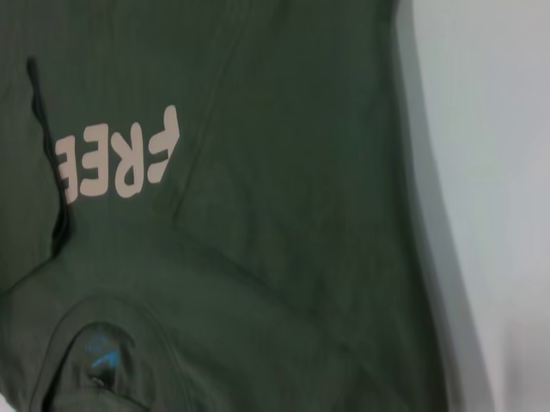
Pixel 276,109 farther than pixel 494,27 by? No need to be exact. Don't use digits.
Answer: sixty-six millimetres
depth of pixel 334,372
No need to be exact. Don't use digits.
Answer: two hundred fifty-three millimetres
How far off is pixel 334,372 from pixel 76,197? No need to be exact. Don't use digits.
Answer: two hundred fifty-six millimetres
